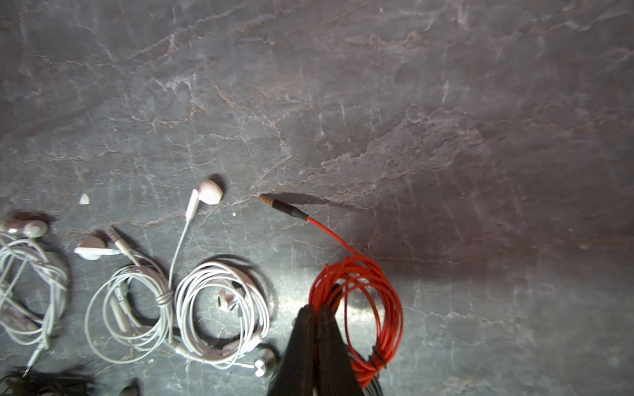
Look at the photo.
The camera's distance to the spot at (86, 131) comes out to 175 millimetres.
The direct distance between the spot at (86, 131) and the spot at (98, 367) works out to 176 millimetres.
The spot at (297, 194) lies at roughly 152 millimetres from the camera.
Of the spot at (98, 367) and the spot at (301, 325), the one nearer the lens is the spot at (301, 325).
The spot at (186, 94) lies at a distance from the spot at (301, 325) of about 164 millimetres.
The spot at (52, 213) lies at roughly 182 millimetres from the camera.
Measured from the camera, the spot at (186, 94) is 162 millimetres away.
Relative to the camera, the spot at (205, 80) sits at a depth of 160 millimetres.
